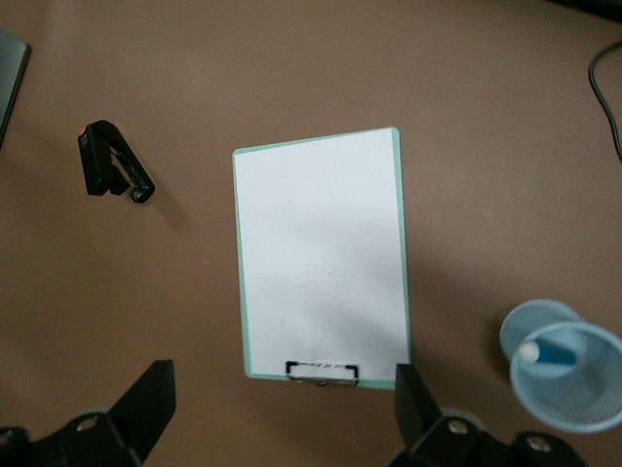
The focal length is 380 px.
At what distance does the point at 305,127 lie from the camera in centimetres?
47.7

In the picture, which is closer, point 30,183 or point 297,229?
point 297,229

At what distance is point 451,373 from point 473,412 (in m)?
0.048

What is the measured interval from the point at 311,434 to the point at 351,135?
38.2 centimetres

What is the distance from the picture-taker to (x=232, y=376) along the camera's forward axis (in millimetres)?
521

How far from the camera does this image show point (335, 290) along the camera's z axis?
1.531 ft

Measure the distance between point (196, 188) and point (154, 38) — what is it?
23.7 cm

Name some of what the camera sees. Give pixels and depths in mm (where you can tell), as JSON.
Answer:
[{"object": "blue marker", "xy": [553, 356], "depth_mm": 361}, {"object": "light-blue mesh cup", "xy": [583, 400]}]

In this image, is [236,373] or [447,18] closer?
[447,18]

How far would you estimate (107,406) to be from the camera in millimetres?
600

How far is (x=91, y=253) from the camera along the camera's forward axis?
1.982ft

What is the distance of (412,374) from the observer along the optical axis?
0.444 ft

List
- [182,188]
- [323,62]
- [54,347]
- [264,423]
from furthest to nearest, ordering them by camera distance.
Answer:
[54,347]
[182,188]
[264,423]
[323,62]

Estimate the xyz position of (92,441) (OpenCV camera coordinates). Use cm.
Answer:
(-5.9, 5.5, 9.9)

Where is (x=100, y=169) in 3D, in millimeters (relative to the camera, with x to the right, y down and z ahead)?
(-277, -85, 486)

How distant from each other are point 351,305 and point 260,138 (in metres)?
0.246

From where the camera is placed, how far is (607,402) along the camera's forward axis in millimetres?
311

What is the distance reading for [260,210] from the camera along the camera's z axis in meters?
0.500
